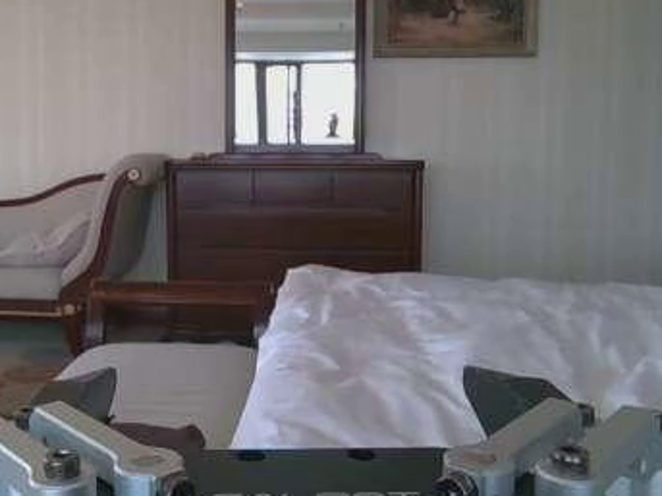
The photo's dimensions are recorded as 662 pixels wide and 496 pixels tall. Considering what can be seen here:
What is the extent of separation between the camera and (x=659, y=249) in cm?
399.5

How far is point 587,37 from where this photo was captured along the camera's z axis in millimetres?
3839

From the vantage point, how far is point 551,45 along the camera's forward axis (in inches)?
151.03

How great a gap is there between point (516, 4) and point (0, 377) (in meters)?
2.94

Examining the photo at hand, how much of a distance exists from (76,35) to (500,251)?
241.8cm

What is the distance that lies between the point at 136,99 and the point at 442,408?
124.37 inches

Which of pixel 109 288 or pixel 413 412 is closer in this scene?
pixel 413 412

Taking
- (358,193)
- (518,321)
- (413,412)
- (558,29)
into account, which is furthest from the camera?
(558,29)

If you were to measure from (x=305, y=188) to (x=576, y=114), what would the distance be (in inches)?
57.69

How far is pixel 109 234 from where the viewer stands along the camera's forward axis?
10.265ft

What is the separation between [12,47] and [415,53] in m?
2.05

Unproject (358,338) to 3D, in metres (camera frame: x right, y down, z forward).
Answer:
(0.043, 0.150, 1.292)

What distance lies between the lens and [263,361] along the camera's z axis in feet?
3.97

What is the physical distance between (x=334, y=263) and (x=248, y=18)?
1309 mm

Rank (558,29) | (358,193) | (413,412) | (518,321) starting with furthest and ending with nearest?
(558,29) → (358,193) → (518,321) → (413,412)

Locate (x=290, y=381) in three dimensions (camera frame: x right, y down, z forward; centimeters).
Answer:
(-5.5, 17.4, 101.3)

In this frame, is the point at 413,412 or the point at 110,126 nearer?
the point at 413,412

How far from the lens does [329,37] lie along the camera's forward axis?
3747 mm

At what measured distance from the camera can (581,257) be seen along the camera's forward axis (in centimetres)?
398.5

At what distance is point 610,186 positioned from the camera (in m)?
3.94

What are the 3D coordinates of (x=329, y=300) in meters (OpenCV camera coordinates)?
(-0.006, 0.103, 1.547)

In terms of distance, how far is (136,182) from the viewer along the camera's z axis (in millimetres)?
3118

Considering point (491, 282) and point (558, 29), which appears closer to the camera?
point (491, 282)
